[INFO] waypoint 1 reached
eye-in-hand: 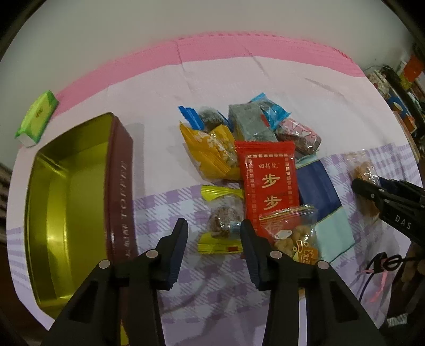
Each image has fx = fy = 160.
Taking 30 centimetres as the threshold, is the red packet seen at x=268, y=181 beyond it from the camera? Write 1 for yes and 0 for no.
0
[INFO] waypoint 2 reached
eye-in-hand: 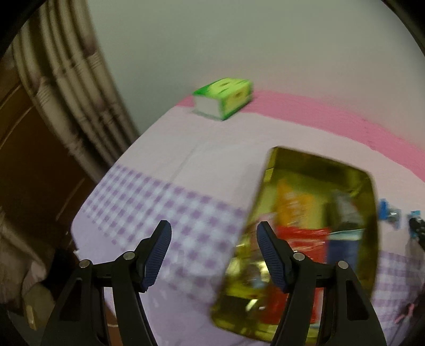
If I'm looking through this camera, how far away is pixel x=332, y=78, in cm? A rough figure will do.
29 centimetres
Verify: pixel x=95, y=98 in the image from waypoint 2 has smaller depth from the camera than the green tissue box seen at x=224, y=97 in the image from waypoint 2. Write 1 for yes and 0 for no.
0
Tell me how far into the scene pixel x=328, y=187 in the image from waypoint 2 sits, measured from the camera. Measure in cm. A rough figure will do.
22 centimetres
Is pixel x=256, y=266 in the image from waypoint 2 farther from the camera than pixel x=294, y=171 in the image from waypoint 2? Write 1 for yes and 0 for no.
0
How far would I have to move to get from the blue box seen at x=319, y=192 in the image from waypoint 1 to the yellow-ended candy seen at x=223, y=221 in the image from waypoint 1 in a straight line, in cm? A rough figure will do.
10 centimetres
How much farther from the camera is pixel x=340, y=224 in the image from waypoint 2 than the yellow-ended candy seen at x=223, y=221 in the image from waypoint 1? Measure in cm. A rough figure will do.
2 centimetres
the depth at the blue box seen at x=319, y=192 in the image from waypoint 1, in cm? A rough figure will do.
14 centimetres
